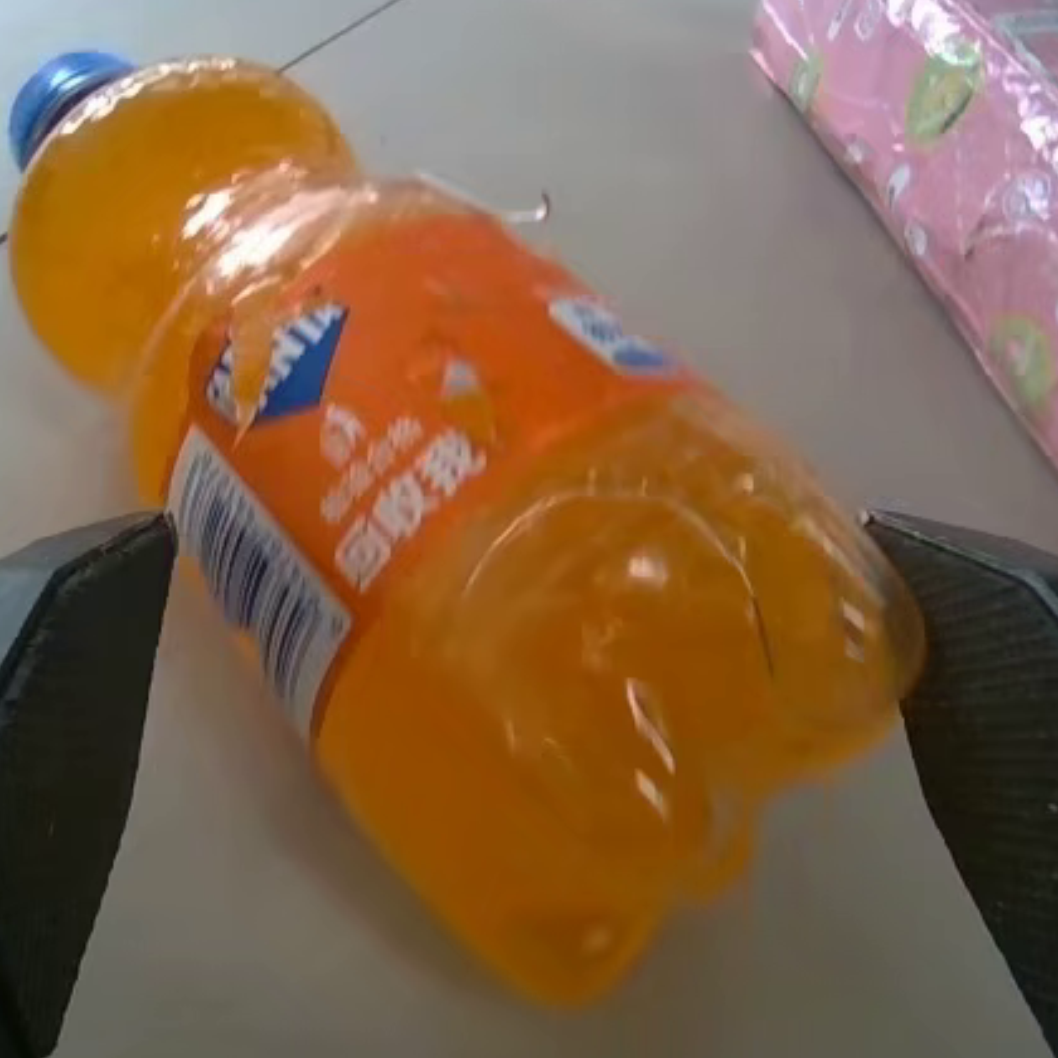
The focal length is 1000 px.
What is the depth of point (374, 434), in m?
0.101
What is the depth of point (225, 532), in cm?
11.5
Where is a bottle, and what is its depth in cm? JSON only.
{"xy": [557, 615], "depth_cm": 8.5}
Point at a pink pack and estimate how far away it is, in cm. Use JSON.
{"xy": [1051, 182], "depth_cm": 19.7}
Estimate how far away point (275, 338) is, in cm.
11.2
